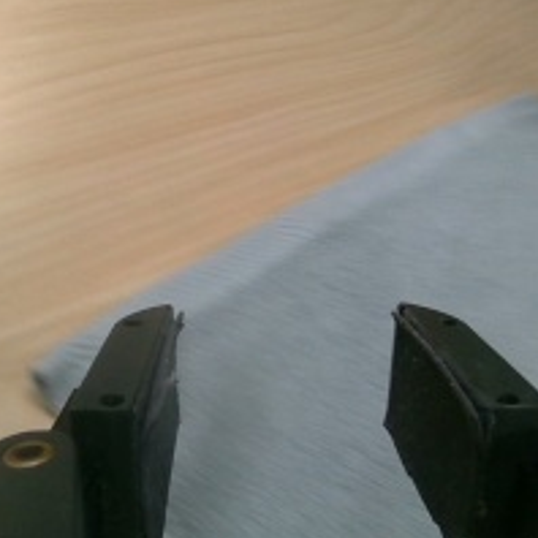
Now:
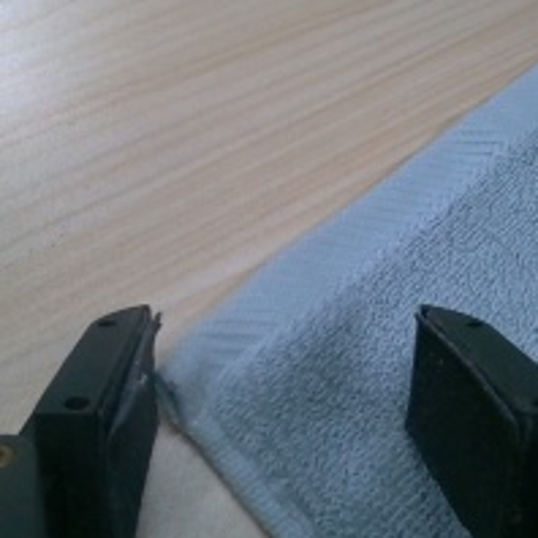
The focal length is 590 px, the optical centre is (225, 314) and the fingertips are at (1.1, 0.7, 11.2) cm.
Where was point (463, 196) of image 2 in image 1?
[273, 263]
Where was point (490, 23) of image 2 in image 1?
[322, 138]
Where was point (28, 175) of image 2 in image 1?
out of view
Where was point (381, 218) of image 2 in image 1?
[214, 274]
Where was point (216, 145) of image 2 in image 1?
[100, 212]
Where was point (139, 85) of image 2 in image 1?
[46, 164]
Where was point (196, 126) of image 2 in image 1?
[87, 197]
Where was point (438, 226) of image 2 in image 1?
[253, 283]
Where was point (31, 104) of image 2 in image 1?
out of view
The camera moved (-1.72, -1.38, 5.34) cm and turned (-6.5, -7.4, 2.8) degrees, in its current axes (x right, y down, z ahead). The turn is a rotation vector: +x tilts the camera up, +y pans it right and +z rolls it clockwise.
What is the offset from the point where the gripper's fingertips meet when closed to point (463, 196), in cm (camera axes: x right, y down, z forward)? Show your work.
Match in image 1: (273, 263)
Lens distortion: small
Corrected for the turn = (273, 263) rotated by (6.5, 7.4, -2.8) degrees = (348, 189)
Disparity in x = 348 - 463 = -115 px
Pixels from centre = 348 - 225 = 123 px
Depth = (focal length * move right - pixels from centre * move ahead) / disparity = (590 * (-1.72) - 123 * 5.34) / (-115) = (-1014.8 - 656.82) / (-115) = -1671.62 / (-115) = 14.5 cm
Right of the camera = (x - centre x) * depth / focal length = (463 - 225) * 14.5 / 590 = 5.8 cm
Down from the camera = (y - centre y) * depth / focal length = (196 - 314) * 14.5 / 590 = -2.9 cm
Offset = (right, down, depth) - fingertips = (5.8, -2.9, 14.5) - (1.1, 0.7, 11.2) = (4.7, -3.6, 3.3) cm
Between the fingers? no
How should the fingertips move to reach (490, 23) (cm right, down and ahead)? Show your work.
Match in image 1: (322, 138)
Lens distortion: small
Corrected for the turn = (322, 138) rotated by (6.5, 7.4, -2.8) degrees = (397, 49)
Disparity in x = 397 - 490 = -93 px
Pixels from centre = 397 - 225 = 172 px
Depth = (focal length * move right - pixels from centre * move ahead) / disparity = (590 * (-1.72) - 172 * 5.34) / (-93) = (-1014.8 - 918.48) / (-93) = -1933.28 / (-93) = 20.8 cm
Right of the camera ≈ 9.4 cm
Down from the camera ≈ -10.4 cm
Offset = (right, down, depth) - fingertips = (9.4, -10.4, 20.8) - (1.1, 0.7, 11.2) = (8.3, -11.1, 9.6) cm
Between the fingers? no
